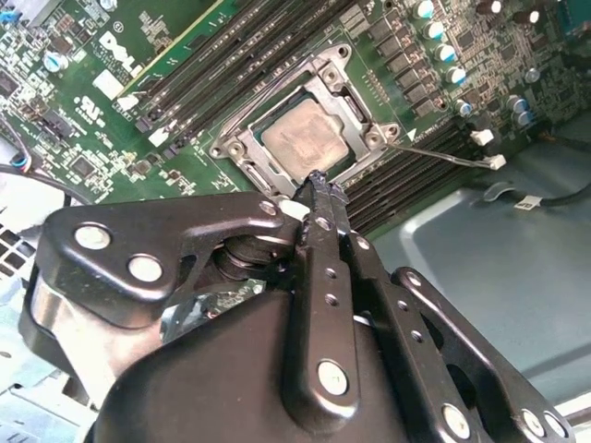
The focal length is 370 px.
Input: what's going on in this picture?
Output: a black robotic gripper is reaching over a green computer motherboard with its processor socket in view.
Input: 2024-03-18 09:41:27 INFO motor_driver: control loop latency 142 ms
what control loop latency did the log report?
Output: the log reported a control loop latency of 142 ms.
Input: Estimate the camera's range to the surface at <102, 44>. In cm, please. Digits only.
Output: 19.5
Input: Guess how far the surface at <444, 103> is from the lens. In cm, please. Digits only.
Output: 21.7
Input: Of the surface at <327, 235> and the surface at <410, 356>, which sits deeper in the scene?
Output: surface at <327, 235>
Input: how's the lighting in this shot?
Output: bright, with some glare
Input: At what distance from the camera does the thin locking lever seen at <452, 160> appear? In cm, please. Digits only.
Output: 23.2
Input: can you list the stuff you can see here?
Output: there's a black gripper, a green circuit board, a processor socket, memory slots, some cables and a grey metal surface.
